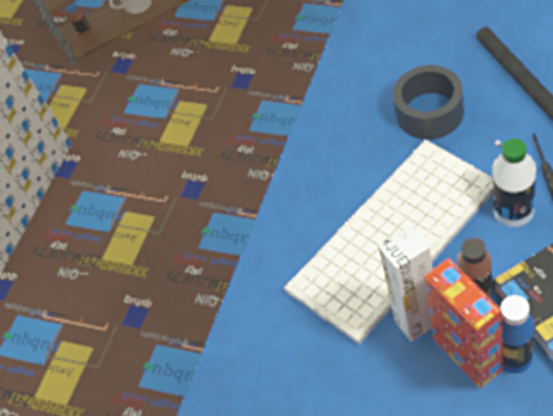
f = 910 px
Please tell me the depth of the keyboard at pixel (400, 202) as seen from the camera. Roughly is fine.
Approximately 4 feet.

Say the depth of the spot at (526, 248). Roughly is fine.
Approximately 4 feet.

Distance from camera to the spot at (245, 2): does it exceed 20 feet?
No.

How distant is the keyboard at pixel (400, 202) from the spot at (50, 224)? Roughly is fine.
Approximately 5 feet.

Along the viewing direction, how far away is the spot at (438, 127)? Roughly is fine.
Approximately 4 feet.

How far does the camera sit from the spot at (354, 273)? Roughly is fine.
Approximately 4 feet.

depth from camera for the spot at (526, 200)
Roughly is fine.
Approximately 4 feet.

